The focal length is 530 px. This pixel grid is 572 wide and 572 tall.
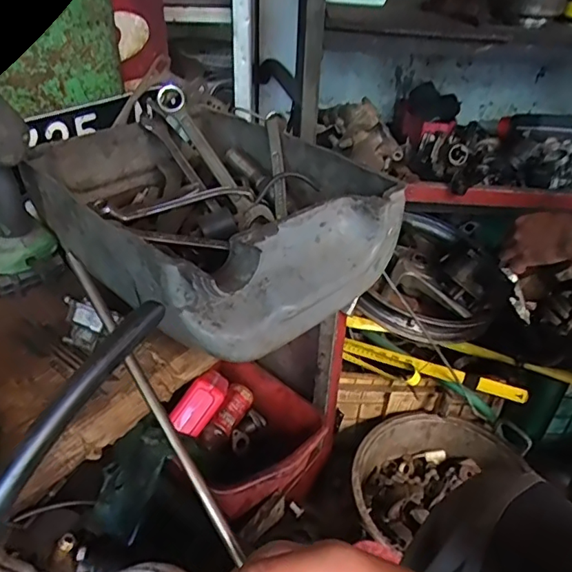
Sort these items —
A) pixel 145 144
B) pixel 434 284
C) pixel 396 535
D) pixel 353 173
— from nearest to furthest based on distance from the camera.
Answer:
pixel 353 173 → pixel 145 144 → pixel 396 535 → pixel 434 284

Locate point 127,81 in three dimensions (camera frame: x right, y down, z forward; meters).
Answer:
(-0.233, -0.301, 0.780)

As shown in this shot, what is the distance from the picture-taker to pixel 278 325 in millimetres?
490

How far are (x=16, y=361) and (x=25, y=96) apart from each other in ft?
1.113

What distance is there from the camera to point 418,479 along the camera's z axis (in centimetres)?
101.8

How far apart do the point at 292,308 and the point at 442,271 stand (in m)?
0.637

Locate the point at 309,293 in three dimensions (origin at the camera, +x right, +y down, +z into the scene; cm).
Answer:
(2.3, 0.8, 50.3)

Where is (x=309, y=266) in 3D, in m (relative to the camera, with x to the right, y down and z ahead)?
(0.023, -0.019, 0.515)

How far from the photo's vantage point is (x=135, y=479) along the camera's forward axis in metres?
0.825

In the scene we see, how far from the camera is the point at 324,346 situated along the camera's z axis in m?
0.847

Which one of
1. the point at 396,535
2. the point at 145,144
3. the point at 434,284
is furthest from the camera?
the point at 434,284

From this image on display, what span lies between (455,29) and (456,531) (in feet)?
2.639

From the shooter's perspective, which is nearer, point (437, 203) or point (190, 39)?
point (437, 203)

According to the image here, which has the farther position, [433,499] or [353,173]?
[433,499]

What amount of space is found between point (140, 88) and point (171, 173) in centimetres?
11.2

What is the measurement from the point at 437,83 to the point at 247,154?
78.8 cm

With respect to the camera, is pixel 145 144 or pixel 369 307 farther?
pixel 369 307

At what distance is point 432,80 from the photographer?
1329 mm

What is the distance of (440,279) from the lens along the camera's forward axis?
107.4 centimetres

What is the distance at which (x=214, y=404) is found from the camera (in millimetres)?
840

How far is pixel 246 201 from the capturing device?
63.4 centimetres

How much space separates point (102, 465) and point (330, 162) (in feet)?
2.021

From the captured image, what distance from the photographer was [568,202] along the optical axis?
97.4cm
